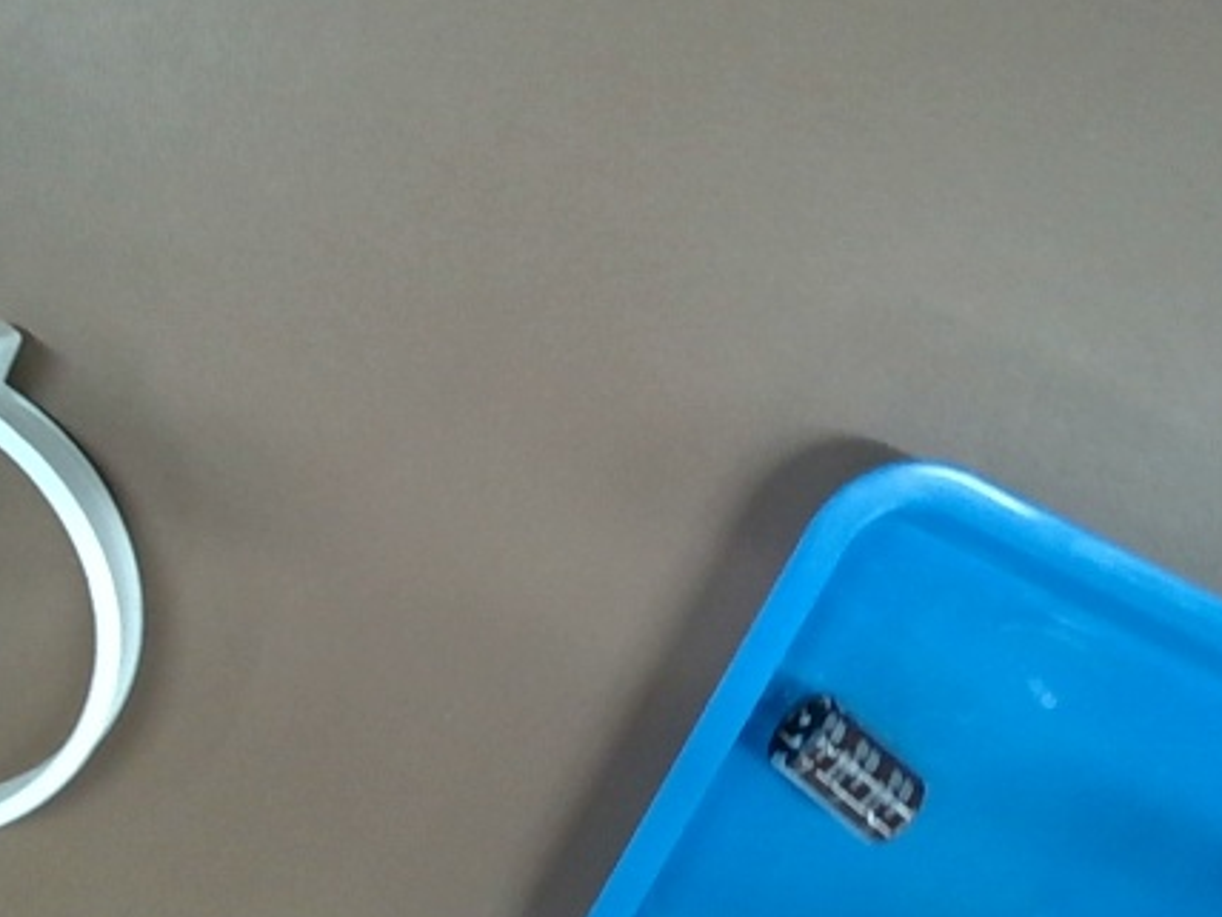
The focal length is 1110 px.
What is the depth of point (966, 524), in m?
0.344
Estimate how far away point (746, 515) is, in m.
0.367
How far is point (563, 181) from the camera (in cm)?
33.5
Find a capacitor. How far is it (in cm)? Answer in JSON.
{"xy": [843, 769], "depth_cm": 35.9}
